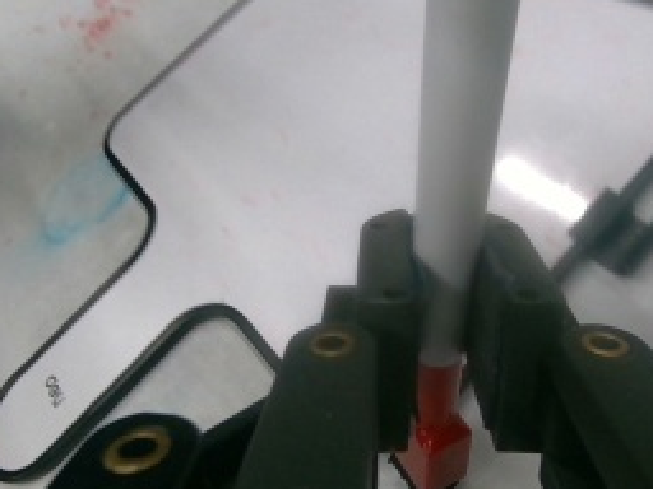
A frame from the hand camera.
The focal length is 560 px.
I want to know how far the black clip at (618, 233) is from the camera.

13.2 cm from the camera.

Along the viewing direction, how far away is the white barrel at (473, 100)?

I'd say 6.7 cm.

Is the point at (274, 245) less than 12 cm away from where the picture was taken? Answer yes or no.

no

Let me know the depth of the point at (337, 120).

19.8 cm, roughly.

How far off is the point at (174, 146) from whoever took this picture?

Roughly 23.2 cm from the viewpoint.

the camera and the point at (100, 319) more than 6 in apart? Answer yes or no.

yes

